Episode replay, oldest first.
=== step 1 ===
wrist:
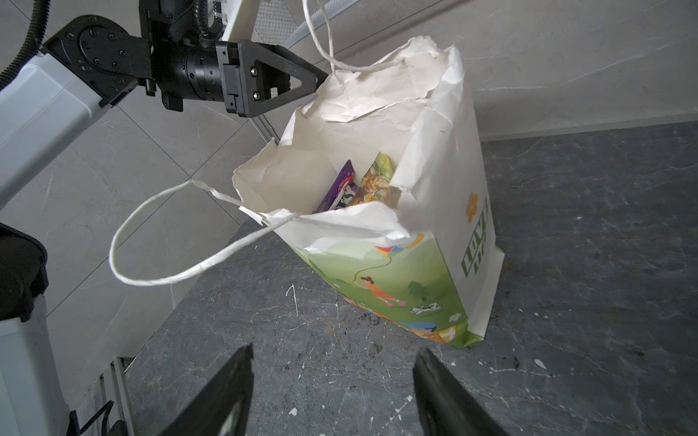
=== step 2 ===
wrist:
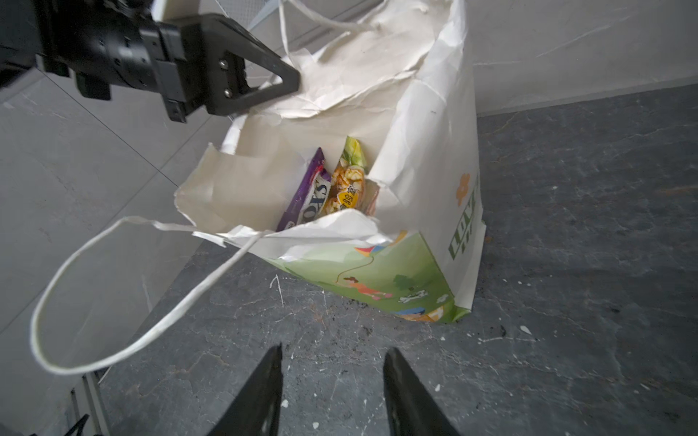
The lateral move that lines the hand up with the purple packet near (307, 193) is 2.7 cm to the left.
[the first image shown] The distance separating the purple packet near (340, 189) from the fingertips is 23.7 cm.
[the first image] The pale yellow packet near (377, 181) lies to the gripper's right.
